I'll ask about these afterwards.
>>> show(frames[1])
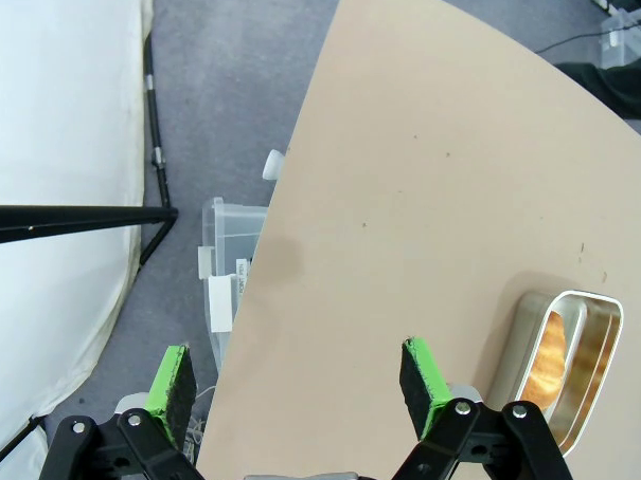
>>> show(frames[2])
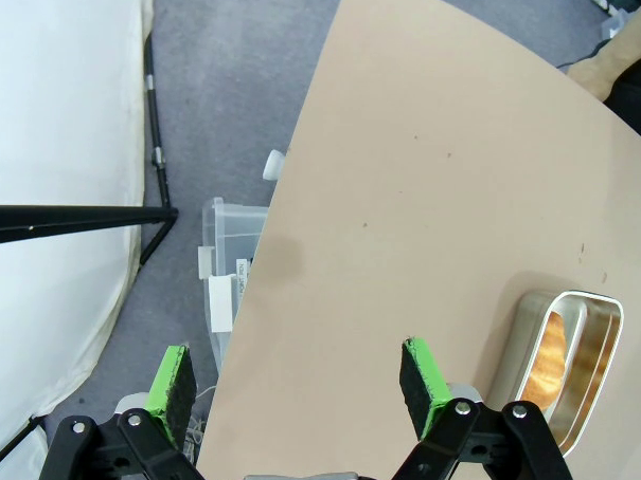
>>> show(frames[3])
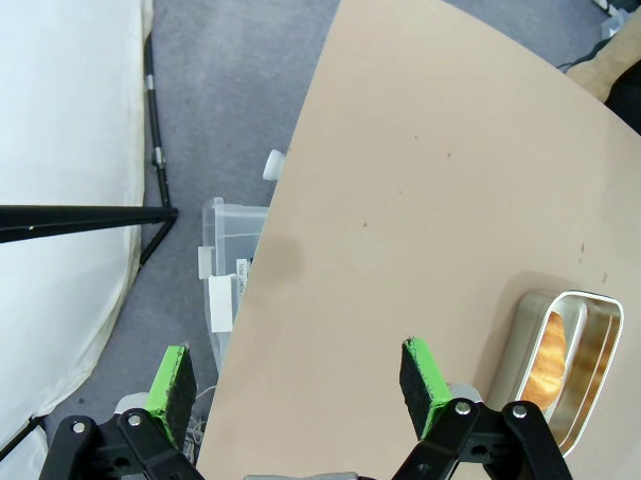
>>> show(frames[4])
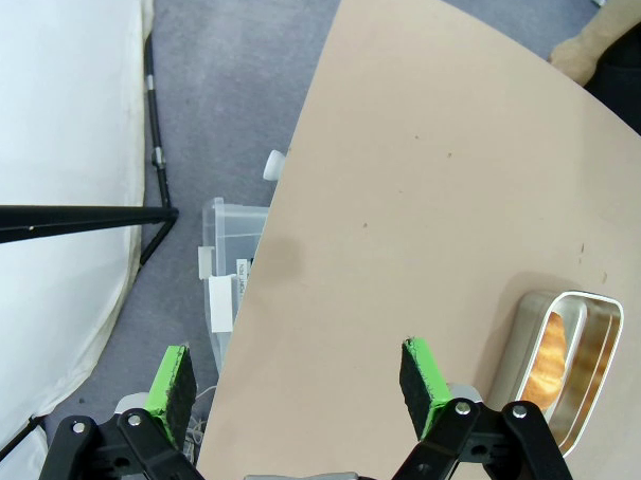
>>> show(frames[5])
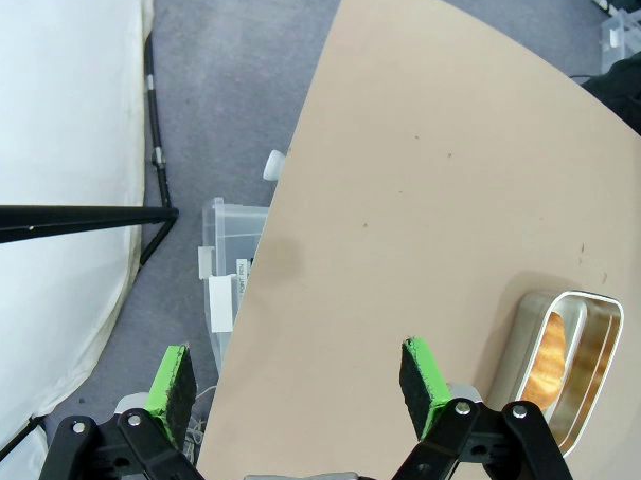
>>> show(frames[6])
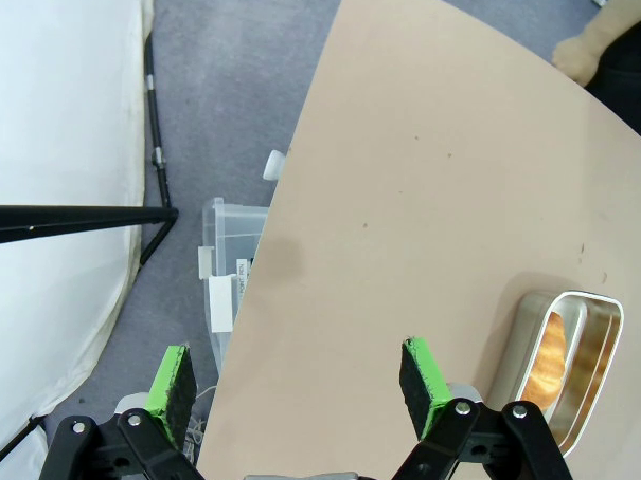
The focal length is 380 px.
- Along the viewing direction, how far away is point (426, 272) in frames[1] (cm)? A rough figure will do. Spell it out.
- Thirty-two centimetres.
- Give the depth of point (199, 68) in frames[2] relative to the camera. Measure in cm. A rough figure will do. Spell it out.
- One hundred eight centimetres.
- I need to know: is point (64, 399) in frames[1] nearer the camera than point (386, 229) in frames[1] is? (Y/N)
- N.
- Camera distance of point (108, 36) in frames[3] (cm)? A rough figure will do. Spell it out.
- Eighty-three centimetres.
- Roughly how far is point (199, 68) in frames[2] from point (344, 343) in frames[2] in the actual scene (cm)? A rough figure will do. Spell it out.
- One hundred seven centimetres.
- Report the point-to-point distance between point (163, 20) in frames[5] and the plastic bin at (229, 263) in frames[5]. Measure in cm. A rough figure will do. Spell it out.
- Eighty-nine centimetres.
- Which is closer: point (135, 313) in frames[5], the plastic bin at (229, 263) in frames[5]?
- The plastic bin at (229, 263) in frames[5].
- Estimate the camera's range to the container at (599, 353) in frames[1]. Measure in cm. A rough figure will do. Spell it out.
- Thirty-one centimetres.
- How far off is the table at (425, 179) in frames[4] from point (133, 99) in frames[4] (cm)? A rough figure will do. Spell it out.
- One hundred four centimetres.
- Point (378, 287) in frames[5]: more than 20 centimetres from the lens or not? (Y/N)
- Y.
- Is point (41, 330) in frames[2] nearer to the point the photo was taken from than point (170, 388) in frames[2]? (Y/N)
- N.
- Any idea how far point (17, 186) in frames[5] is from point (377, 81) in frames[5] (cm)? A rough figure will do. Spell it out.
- Sixty-nine centimetres.
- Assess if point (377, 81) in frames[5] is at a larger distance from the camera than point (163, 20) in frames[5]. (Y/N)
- N.
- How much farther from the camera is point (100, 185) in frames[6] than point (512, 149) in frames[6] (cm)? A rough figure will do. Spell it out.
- Fifty-seven centimetres.
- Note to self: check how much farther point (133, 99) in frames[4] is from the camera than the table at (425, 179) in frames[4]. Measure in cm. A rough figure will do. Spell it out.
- Seventy-one centimetres.
